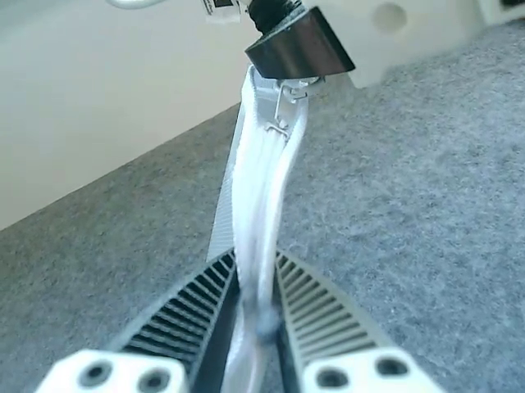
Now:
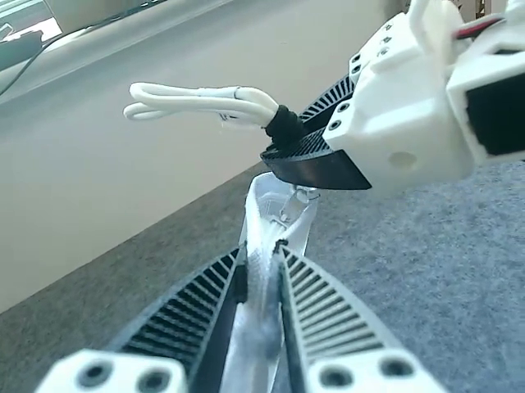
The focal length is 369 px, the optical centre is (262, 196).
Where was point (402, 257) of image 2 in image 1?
[419, 200]
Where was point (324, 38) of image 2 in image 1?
out of view
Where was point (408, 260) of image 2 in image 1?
[426, 204]
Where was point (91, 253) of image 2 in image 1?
[85, 177]
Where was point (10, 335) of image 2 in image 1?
[1, 258]
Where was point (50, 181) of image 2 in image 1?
[35, 96]
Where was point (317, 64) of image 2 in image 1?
out of view
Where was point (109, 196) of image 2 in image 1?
[102, 117]
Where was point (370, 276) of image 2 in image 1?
[382, 218]
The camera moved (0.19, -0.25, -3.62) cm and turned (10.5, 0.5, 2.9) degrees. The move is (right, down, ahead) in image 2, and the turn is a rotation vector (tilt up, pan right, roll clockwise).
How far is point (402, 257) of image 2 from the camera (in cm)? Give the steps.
Same point in image 1: (419, 200)
Lens distortion: small
With the camera's turn undone = (419, 200) rotated by (-10.5, -0.5, -2.9) degrees = (420, 260)
Disparity in x = 420 - 402 = 18 px
Pixels from centre = 420 - 262 = 158 px
Depth = (focal length × move right - pixels from centre × move ahead) / disparity = (369 × 0.19 - 158 × (-3.62)) / 18 = (70.11 - (-571.96)) / 18 = 642.07 / 18 = 35.7 cm
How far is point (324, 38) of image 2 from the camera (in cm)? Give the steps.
Same point in image 1: out of view, so can't triangulate
Depth ≈ 57.1 cm
